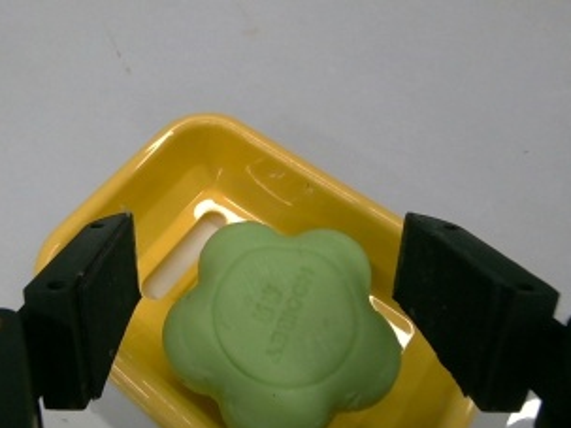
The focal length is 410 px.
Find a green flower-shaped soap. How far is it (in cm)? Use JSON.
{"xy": [285, 330], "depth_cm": 10.5}
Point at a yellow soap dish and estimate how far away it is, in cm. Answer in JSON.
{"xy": [228, 159], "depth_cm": 15.9}
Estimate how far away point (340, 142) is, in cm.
19.1
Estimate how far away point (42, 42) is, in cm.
23.2
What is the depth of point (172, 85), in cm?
21.2
